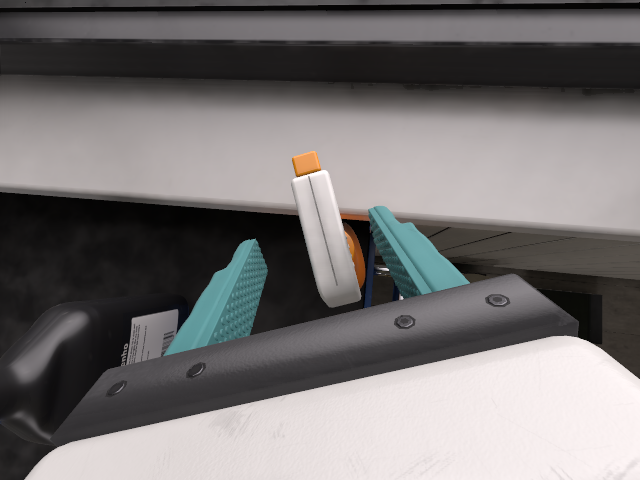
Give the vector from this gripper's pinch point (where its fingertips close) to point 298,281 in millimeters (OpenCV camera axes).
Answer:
(-26, 55, 209)

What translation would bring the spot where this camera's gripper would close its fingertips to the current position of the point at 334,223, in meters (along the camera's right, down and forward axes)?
(0.011, -0.010, -0.013)

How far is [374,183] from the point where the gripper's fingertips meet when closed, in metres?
0.11

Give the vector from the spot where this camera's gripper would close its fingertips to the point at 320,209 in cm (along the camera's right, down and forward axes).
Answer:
(0.3, -1.8, -1.2)

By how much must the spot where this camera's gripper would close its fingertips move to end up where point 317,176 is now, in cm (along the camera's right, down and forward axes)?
(0.1, -3.8, -1.1)

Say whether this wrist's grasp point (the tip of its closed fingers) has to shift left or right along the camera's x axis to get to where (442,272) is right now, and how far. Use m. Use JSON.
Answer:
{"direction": "right", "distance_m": 0.043}

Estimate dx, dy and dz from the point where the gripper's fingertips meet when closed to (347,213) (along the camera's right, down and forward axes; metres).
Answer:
(0.028, -0.025, 0.083)

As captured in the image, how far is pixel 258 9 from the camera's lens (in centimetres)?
24.2

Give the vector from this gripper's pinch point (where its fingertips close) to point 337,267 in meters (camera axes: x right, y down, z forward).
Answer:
(0.013, 0.015, -0.015)

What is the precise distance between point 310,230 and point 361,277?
0.451 feet

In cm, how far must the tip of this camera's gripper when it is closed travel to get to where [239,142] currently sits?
15.8

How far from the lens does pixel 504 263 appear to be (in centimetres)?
107.1

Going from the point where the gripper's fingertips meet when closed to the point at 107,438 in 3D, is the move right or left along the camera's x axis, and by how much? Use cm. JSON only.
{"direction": "left", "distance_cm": 4.0}

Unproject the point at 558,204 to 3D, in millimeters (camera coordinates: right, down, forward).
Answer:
(200, -30, 248)

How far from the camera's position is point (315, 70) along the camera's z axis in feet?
0.87

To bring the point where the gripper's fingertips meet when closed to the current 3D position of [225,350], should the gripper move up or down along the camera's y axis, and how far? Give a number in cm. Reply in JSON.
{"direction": "down", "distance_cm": 2.7}

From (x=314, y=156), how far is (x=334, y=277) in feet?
0.24

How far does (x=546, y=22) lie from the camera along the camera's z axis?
0.22 m

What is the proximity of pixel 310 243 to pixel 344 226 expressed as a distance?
130 mm

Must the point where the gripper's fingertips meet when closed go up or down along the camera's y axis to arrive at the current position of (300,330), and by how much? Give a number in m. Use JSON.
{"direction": "down", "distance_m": 0.022}
